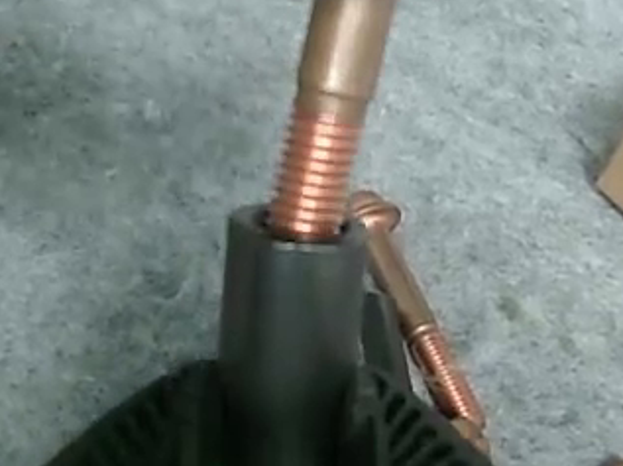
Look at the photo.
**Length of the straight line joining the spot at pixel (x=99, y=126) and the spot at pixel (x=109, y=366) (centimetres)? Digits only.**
8.5

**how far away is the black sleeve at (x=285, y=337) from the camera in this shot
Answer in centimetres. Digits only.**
10.7

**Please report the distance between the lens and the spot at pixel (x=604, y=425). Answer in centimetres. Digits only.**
23.3

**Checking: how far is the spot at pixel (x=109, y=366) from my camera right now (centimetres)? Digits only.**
21.8

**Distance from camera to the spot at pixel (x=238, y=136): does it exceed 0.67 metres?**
nope

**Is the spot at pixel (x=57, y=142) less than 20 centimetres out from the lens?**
nope

